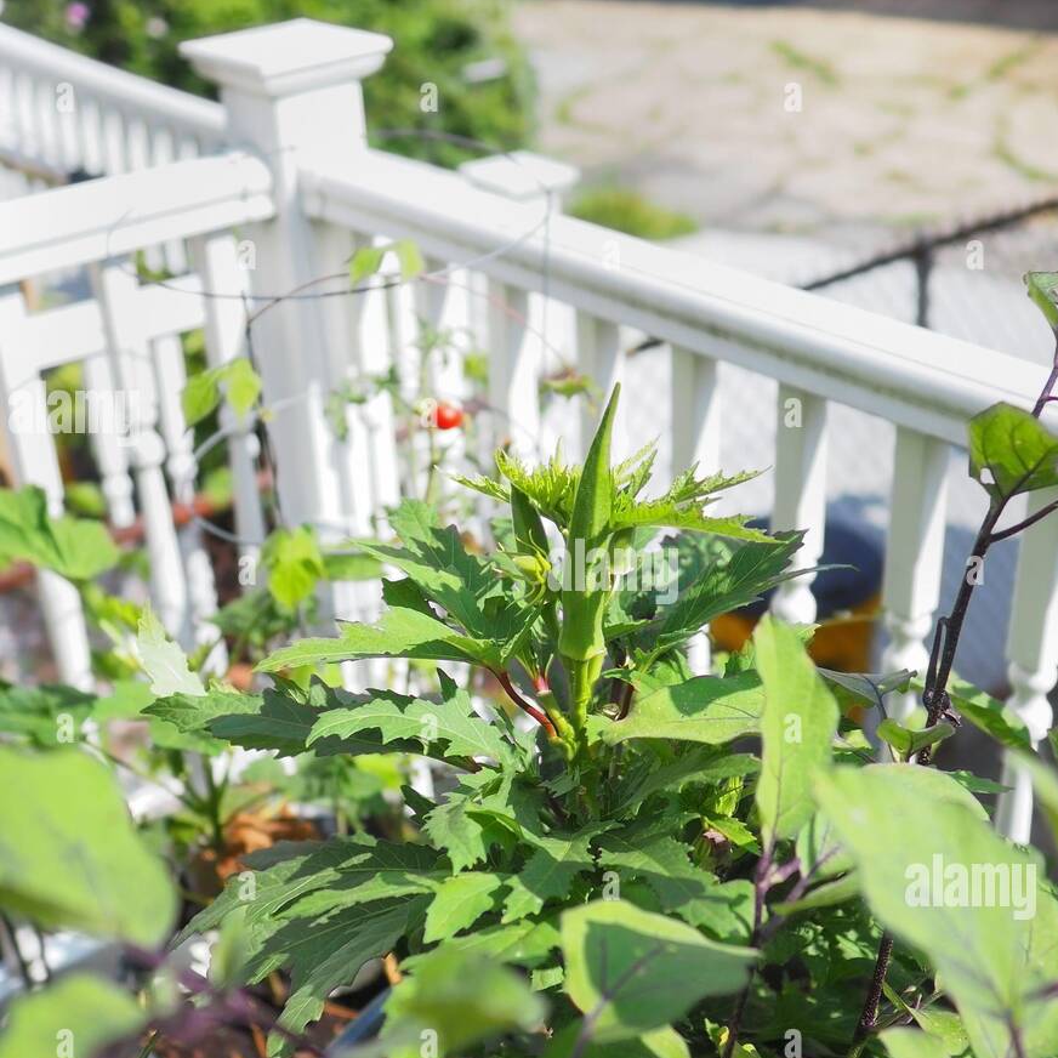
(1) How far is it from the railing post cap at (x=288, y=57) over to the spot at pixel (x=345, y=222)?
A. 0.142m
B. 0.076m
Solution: A. 0.142m
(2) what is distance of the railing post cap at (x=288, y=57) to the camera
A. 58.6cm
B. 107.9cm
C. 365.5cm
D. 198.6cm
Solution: D. 198.6cm
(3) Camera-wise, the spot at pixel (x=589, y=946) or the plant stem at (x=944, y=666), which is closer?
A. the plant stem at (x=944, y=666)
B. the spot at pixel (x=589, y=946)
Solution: B. the spot at pixel (x=589, y=946)
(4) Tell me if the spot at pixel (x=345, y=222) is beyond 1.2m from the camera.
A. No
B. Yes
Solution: B. Yes
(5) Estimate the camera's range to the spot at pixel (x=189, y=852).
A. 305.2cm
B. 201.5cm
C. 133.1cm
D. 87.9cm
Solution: B. 201.5cm
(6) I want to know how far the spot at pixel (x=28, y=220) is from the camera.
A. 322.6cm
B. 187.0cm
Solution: B. 187.0cm
